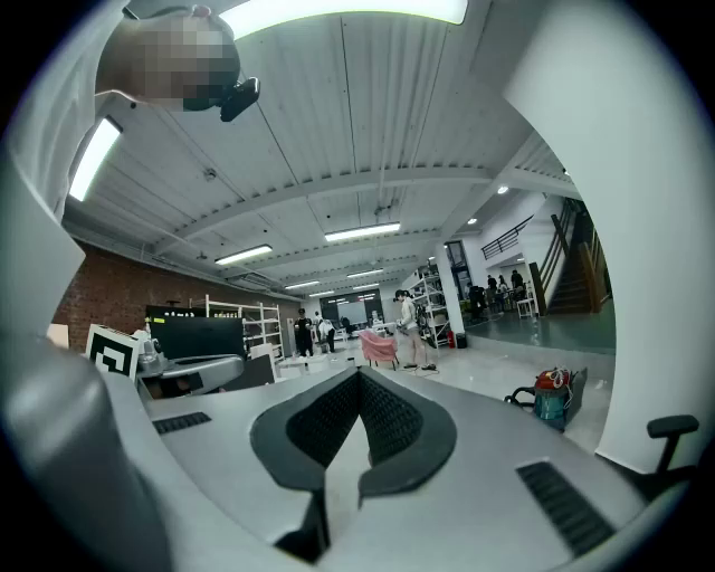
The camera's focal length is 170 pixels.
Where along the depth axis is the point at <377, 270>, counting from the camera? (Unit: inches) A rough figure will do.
196 in
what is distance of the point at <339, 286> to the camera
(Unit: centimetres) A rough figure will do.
511 cm
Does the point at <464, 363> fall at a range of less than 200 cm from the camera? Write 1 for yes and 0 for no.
0
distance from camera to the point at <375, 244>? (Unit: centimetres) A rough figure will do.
387 cm
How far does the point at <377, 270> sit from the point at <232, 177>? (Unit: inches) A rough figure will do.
162 in
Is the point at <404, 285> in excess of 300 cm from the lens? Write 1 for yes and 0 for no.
1
